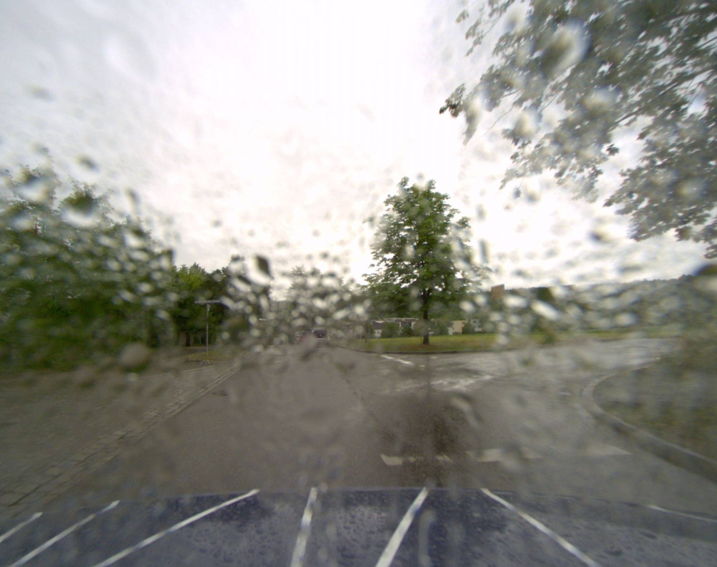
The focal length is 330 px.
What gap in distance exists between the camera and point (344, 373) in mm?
10627

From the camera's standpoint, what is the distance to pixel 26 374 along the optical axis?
11919 mm

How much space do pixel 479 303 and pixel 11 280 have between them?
22.7 m

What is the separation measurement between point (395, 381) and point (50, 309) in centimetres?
1895

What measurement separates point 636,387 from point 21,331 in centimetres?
2052

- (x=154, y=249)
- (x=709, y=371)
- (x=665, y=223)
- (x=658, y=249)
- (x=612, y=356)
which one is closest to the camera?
(x=665, y=223)

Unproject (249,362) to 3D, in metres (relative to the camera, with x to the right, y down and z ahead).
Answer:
(-5.33, 3.80, 15.06)

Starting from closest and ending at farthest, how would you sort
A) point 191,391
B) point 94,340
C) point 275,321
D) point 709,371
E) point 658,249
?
point 658,249
point 191,391
point 709,371
point 94,340
point 275,321

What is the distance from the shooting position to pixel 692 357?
9.56 metres

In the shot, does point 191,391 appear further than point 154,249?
No

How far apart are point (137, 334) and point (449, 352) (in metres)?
18.1

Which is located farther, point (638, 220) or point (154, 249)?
point (154, 249)

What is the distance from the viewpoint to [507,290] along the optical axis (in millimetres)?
15839

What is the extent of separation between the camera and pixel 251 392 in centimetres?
767

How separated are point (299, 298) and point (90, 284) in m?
30.3

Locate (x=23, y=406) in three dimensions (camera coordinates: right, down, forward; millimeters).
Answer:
(-7766, 2786, 6453)

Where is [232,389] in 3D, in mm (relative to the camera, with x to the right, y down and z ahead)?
(-3318, 2752, 8025)

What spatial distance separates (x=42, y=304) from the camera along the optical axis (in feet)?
50.4

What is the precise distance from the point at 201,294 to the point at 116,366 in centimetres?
1094

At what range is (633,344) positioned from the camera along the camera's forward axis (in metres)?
17.4

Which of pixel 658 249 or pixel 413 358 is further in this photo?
pixel 413 358

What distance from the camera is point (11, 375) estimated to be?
37.8 feet

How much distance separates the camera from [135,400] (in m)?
6.81
